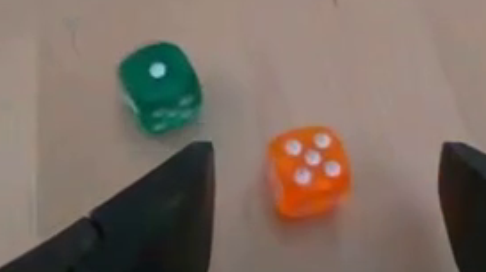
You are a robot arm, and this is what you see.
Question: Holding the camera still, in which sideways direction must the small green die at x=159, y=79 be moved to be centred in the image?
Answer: Right

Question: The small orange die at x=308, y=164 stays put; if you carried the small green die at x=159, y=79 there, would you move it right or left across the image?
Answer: Right

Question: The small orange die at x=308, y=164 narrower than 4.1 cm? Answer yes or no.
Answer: Yes

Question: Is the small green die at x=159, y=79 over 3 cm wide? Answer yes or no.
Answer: No

